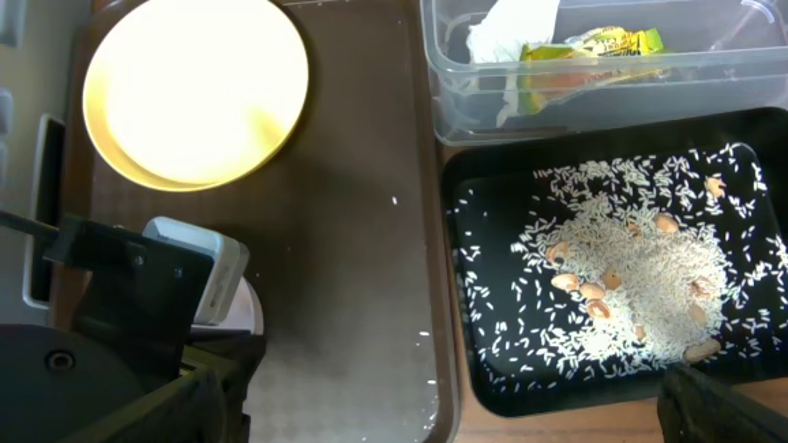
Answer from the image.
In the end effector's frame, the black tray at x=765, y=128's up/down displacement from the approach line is 1.2 cm up.
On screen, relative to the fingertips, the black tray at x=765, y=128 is higher.
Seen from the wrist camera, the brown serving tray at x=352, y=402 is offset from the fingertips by 5.9 cm to the left.
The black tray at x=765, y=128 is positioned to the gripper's right.
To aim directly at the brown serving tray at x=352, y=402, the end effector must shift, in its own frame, down.
